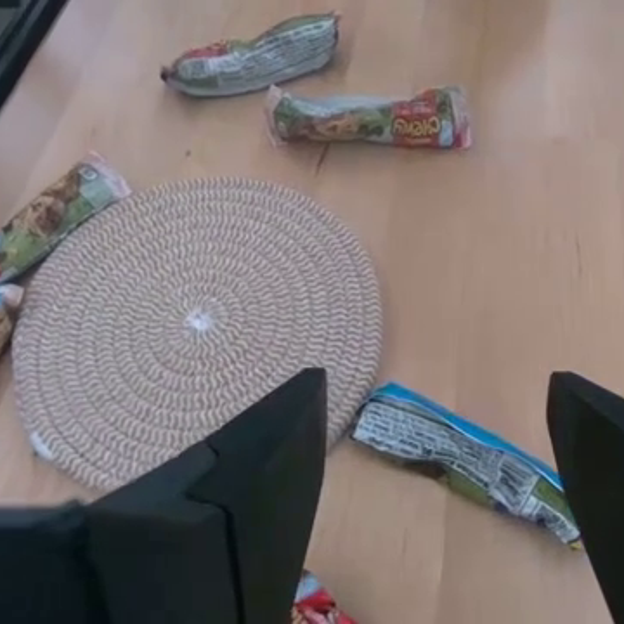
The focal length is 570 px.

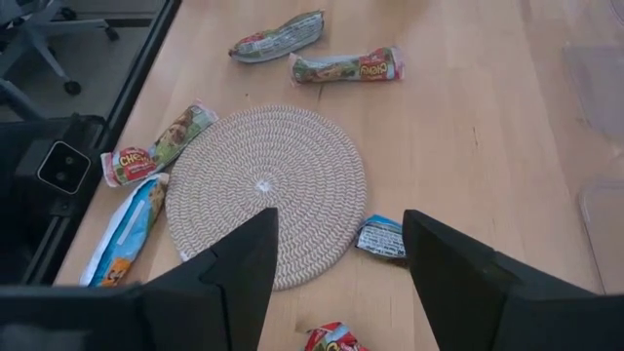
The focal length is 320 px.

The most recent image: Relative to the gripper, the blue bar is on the left.
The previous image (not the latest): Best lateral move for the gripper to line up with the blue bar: right.
